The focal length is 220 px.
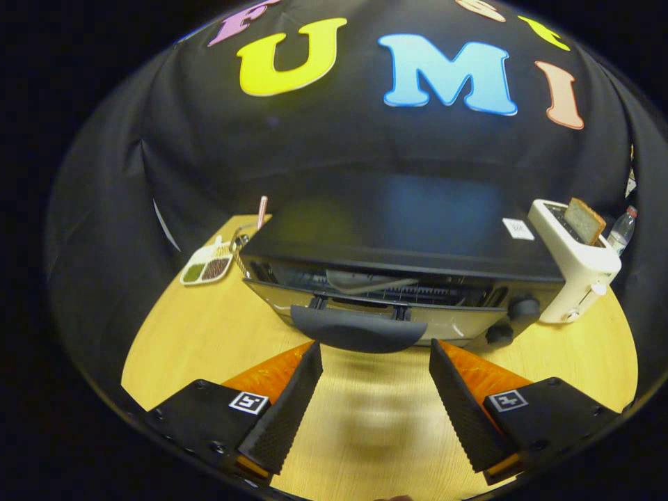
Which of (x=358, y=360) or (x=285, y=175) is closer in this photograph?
(x=358, y=360)

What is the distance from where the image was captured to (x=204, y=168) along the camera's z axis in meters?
0.599

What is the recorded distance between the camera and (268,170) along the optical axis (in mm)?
594

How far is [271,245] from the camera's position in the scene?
0.730 ft

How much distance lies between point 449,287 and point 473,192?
0.656ft

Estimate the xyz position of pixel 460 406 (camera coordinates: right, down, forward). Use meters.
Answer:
(0.053, 0.084, 0.066)

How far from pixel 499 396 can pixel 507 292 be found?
5.33 inches

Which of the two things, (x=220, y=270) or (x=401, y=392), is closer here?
(x=401, y=392)

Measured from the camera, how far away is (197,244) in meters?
0.601

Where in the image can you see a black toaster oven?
(408, 229)

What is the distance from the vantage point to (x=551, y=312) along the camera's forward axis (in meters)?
0.225

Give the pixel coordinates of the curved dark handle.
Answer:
(358, 330)

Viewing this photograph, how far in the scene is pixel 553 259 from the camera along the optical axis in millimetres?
145

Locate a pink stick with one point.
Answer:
[262, 211]

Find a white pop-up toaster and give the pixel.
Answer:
(577, 268)

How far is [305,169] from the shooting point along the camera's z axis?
1.913 ft

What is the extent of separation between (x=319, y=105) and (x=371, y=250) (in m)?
0.516

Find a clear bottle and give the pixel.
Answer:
(622, 228)

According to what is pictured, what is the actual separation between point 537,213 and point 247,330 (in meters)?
0.563

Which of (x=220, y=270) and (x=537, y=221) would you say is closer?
(x=537, y=221)

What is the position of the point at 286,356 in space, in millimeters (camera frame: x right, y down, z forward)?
(-33, 75, 124)

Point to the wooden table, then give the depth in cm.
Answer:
(206, 326), 34.6 cm

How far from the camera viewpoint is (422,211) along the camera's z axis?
0.239 meters
